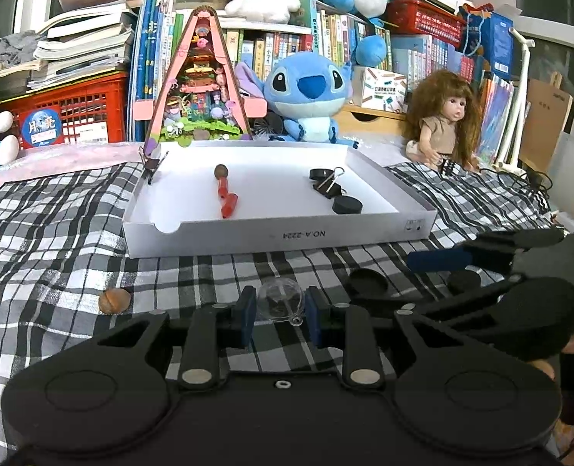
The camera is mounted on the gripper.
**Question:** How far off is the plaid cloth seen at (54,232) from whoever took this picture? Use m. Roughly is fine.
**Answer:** The depth is 0.22 metres.

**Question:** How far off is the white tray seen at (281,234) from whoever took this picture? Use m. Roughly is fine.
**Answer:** The depth is 0.24 metres.

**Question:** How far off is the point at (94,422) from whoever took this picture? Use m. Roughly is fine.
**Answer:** The depth is 0.04 metres.

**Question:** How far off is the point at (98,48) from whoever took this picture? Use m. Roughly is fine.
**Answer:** The depth is 0.34 metres.

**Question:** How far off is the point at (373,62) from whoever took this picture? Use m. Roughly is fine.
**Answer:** The depth is 0.53 metres.

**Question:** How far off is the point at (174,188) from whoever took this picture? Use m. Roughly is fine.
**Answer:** The depth is 0.31 metres.

